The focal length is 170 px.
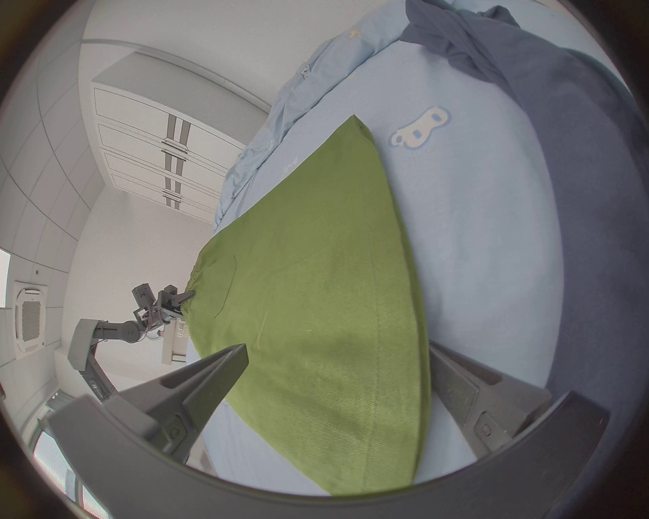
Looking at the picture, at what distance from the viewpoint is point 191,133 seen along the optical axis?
88.8 centimetres

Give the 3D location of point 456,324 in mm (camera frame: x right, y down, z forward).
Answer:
(58, 28, 63)

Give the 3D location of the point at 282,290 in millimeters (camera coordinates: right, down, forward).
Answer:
(-36, 27, 151)

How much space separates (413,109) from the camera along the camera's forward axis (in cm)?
11.3

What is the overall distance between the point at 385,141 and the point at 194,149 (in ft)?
5.197

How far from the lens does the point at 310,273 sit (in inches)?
5.15

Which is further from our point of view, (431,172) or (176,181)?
(176,181)

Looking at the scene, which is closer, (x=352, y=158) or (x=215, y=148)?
(x=352, y=158)

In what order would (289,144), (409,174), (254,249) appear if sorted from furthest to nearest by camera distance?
(289,144)
(254,249)
(409,174)

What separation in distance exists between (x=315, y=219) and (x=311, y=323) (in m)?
0.085

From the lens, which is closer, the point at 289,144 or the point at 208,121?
the point at 289,144

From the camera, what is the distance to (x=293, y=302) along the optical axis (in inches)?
5.30

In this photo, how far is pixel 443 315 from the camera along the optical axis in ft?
0.224

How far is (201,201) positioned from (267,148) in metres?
1.741

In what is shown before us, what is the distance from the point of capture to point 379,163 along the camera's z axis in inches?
4.59

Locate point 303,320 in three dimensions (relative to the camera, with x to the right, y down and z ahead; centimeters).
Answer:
(-1.5, 4.3, 12.0)

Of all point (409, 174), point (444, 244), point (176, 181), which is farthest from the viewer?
point (176, 181)

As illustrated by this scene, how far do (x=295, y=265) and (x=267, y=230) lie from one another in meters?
0.089

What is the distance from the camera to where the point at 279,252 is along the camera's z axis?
0.581ft

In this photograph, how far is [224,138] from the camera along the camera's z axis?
3.174ft

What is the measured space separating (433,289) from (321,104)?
43.1cm

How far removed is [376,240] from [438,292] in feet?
0.147

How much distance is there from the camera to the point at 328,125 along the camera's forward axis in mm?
232
